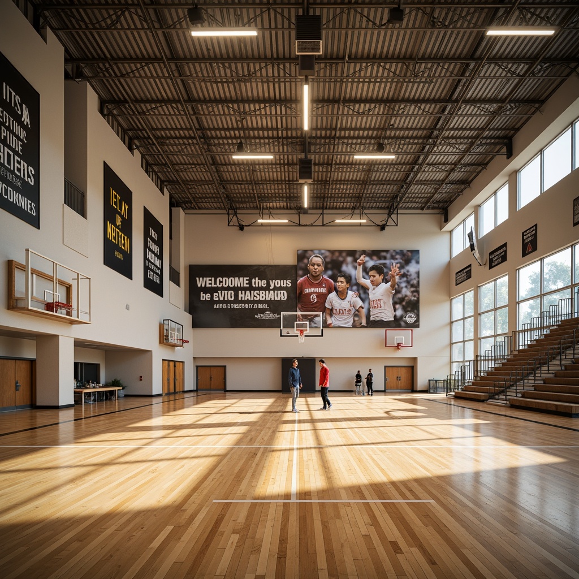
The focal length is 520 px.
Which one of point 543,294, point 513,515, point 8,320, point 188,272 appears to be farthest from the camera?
point 188,272

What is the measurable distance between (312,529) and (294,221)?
30364 mm

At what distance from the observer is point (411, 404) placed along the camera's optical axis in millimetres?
21500

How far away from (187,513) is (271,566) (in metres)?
1.60

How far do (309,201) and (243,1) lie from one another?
18590mm

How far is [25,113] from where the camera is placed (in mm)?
13789

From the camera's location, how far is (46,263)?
14719mm

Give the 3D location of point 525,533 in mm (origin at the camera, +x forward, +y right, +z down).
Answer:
(4523, 2044, 2118)

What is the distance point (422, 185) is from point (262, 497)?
27.6 metres

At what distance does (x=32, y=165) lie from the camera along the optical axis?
46.3 feet

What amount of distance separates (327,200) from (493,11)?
18069mm

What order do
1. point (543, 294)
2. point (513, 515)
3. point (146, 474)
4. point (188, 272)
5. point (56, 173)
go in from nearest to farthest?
1. point (513, 515)
2. point (146, 474)
3. point (56, 173)
4. point (543, 294)
5. point (188, 272)

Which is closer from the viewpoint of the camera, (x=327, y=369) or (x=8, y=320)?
(x=8, y=320)

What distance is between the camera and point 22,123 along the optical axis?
44.7ft

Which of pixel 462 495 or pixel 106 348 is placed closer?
pixel 462 495

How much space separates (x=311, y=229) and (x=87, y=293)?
19.5 m

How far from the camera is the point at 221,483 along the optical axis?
6508 mm

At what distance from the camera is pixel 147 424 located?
1319 centimetres

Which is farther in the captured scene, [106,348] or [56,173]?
[106,348]

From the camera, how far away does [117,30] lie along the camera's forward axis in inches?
624

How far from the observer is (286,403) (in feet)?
72.3

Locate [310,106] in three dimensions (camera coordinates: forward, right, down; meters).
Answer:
(20.80, 0.85, -7.32)

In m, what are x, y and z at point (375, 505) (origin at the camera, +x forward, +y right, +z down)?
(5.48, 0.91, 2.27)
